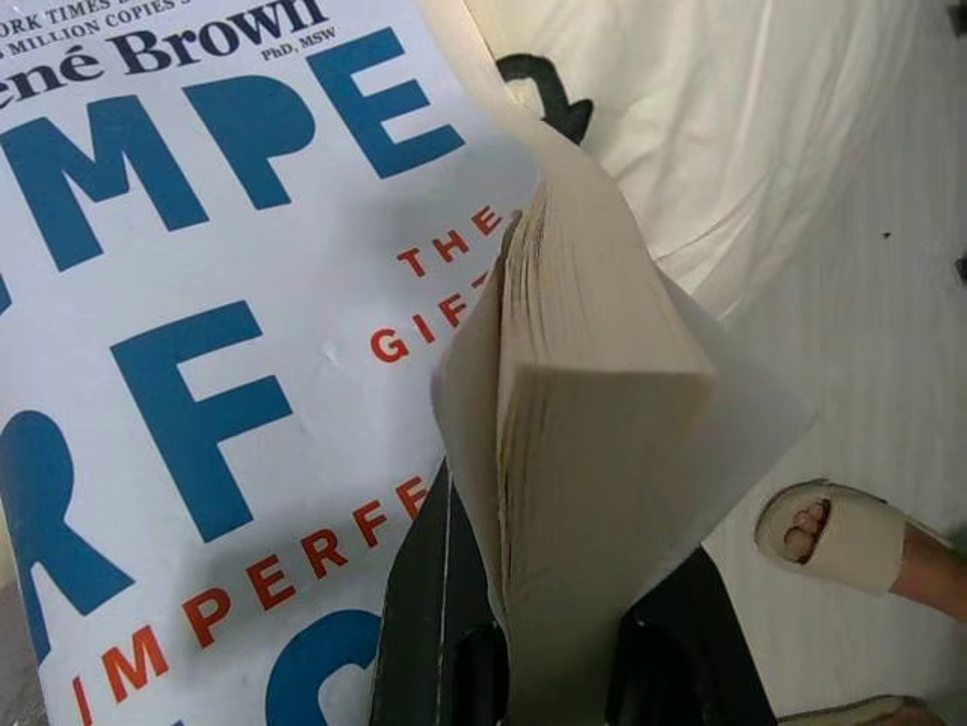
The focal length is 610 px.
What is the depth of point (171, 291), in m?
0.11
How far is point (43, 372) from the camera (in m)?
0.11
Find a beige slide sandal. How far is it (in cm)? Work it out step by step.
Location: (857, 552)
Endpoints: (837, 581), (866, 494)
Size in the image = sqrt((866 - 837)^2 + (581 - 494)^2) = 92 px
Real size: about 10.4 cm
Distance from the camera = focal length * real size / size in the image = 610 * 10.4 / 92 = 69.0 cm
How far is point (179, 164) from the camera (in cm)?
12.6
